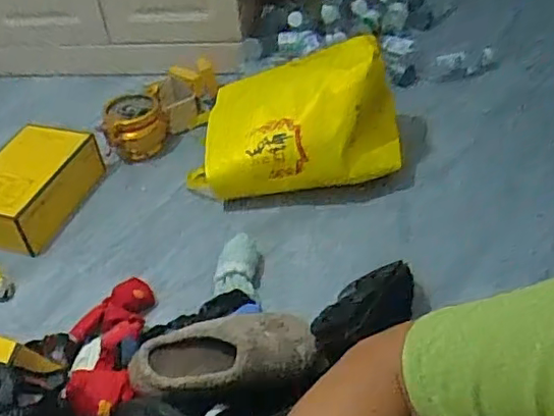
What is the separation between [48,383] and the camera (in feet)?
2.665

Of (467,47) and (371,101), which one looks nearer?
(371,101)

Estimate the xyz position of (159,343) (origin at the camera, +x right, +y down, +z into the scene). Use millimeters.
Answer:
(-166, 190, 878)

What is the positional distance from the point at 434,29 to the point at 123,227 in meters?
0.986

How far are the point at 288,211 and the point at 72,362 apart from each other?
49.3cm

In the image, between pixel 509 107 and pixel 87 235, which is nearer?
pixel 87 235

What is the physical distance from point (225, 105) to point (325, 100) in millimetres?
195

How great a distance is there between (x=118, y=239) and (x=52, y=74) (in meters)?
0.724

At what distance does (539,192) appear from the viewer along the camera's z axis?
1248 millimetres

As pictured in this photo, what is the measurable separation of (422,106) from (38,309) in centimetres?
93.5

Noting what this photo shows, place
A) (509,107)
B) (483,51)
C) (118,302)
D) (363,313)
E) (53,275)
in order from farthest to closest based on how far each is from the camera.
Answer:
(483,51)
(509,107)
(53,275)
(118,302)
(363,313)

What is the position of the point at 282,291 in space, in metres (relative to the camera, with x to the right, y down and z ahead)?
(0.010, 0.143, 1.083)

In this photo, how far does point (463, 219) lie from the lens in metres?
1.223

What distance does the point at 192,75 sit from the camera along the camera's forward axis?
149.5 cm

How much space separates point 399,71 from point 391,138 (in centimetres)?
38.3

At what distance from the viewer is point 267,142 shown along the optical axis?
1.173m

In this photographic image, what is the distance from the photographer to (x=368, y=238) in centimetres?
120.2

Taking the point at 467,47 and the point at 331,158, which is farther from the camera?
the point at 467,47

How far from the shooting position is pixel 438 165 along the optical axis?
51.74 inches

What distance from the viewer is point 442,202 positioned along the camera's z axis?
1253 millimetres

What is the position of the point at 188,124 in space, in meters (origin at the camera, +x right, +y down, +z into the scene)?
(-0.201, -0.189, 1.421)

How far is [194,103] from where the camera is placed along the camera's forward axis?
1.391 m

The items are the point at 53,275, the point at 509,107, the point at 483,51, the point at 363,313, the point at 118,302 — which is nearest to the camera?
the point at 363,313
